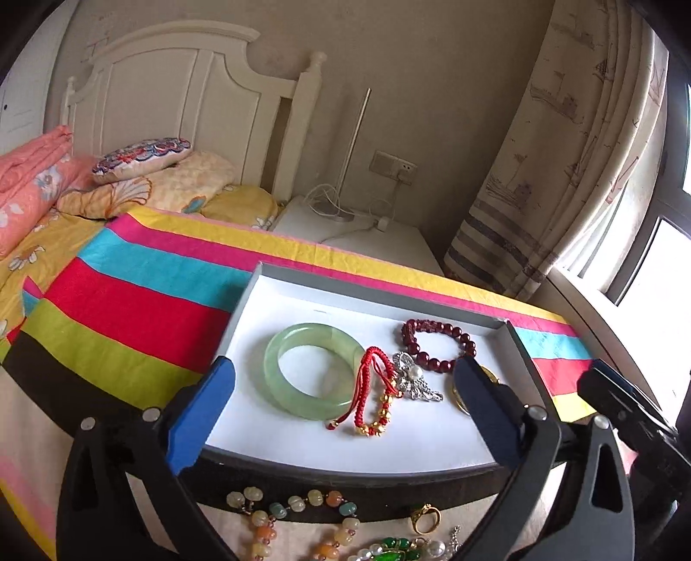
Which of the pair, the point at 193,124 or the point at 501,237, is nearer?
the point at 501,237

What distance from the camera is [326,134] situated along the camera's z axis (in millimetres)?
860

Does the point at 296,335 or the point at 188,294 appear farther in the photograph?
the point at 188,294

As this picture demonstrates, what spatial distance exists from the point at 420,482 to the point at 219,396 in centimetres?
13.8

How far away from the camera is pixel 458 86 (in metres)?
0.722

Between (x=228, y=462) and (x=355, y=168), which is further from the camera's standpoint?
(x=355, y=168)

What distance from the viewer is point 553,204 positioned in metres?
0.554

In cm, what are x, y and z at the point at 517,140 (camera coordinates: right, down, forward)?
(53.4, -44.4, 60.3)

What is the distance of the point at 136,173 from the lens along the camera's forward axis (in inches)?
21.25

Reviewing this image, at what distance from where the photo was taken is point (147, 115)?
28.19 inches

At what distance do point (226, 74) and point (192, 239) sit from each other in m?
0.847

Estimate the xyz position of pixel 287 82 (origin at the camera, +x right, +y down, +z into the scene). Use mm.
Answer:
(-194, -692, 707)

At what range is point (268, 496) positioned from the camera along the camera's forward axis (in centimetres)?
10.9

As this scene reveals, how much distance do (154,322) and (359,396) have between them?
17.2 centimetres

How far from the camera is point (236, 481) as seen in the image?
110mm

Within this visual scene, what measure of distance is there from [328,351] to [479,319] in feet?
0.599

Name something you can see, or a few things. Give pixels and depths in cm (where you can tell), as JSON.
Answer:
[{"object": "pastel bead string", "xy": [296, 503]}, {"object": "green pendant", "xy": [395, 556]}, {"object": "silver pearl brooch", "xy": [414, 378], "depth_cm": 19.8}, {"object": "gold ring", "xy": [426, 518]}, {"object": "dark red bead bracelet", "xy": [440, 345]}, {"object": "green jade bangle", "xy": [315, 370]}]

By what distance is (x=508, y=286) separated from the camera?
2.011 feet
